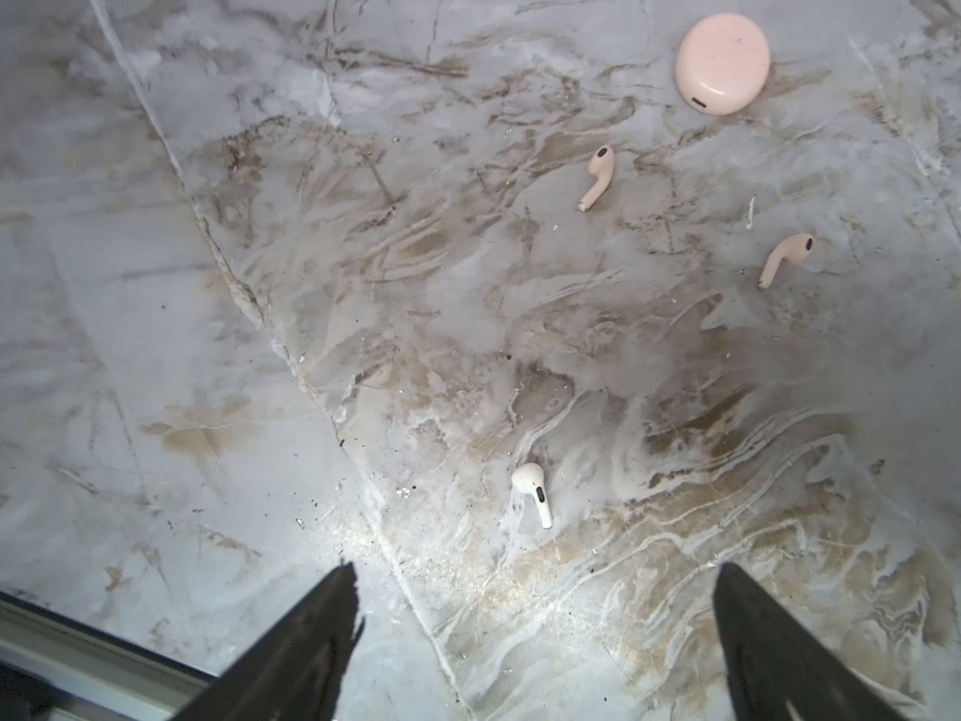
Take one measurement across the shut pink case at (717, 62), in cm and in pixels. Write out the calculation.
Actual size: about 4.9 cm
Edge pixels: (678, 53), (768, 75)
Apparent size = sqrt((768 - 678)^2 + (75 - 53)^2) = 93 px
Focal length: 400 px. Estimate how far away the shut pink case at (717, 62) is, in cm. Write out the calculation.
Depth = focal length * actual size / apparent size = 400 * 4.9 / 93 = 21.1 cm
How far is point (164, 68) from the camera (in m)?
0.23
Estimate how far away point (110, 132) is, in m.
0.23
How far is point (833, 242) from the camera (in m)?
0.23
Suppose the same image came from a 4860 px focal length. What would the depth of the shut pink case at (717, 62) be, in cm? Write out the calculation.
Depth = focal length * actual size / apparent size = 4860 * 4.9 / 93 = 256.1 cm
